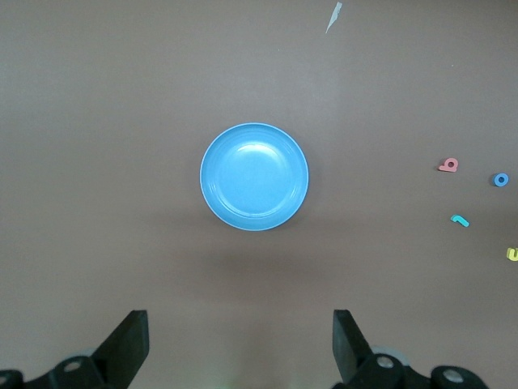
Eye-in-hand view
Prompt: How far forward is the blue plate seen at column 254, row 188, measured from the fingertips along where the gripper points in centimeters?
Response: 43.3

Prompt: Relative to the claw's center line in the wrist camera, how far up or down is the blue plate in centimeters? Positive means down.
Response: -4.3

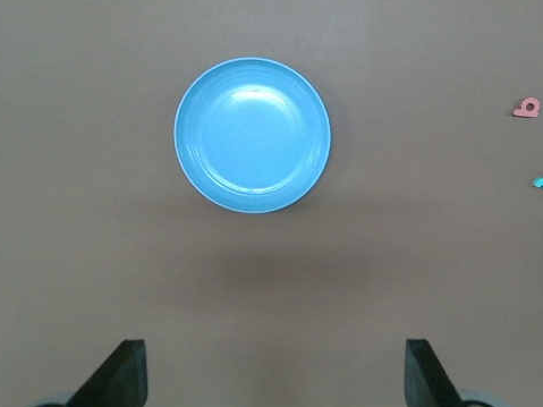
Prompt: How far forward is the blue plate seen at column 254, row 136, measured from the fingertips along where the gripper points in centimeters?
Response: 41.9

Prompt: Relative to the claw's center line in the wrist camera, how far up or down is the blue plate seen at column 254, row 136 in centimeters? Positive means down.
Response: -8.6

